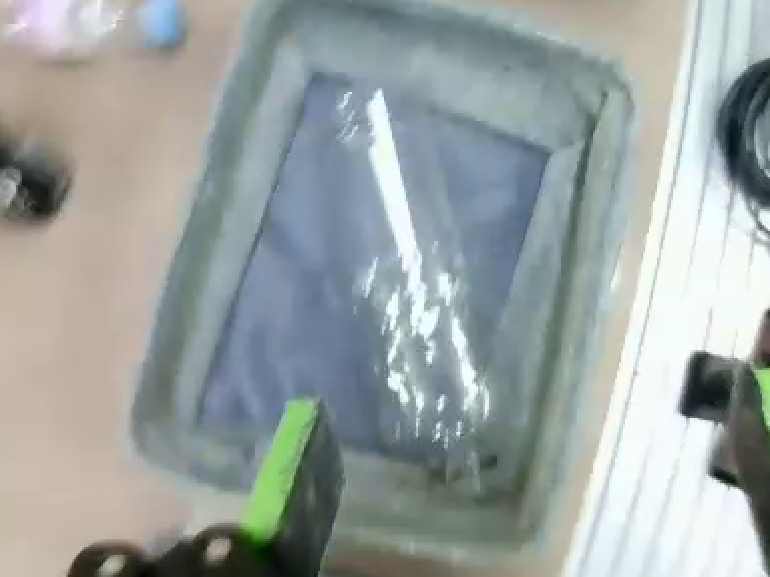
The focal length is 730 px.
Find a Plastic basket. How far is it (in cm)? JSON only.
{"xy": [451, 19], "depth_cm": 39.8}
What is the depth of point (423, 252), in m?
0.441
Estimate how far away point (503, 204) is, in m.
0.449
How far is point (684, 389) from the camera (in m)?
0.587
